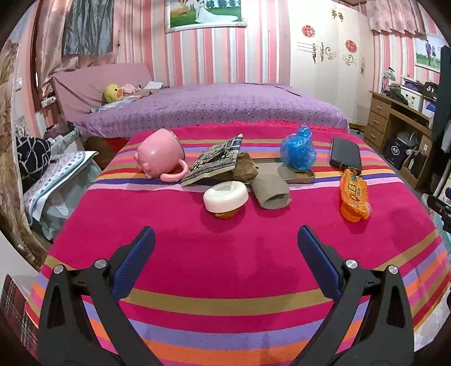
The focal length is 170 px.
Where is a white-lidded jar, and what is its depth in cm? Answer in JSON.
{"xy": [225, 198], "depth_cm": 21.5}
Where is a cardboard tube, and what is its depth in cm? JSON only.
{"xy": [272, 191], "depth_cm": 22.9}
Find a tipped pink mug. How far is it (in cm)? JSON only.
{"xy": [162, 157], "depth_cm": 27.5}
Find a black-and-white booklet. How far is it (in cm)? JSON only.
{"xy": [217, 162], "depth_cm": 25.7}
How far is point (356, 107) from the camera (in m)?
2.022
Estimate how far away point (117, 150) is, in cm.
109.2
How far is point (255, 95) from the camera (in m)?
1.175
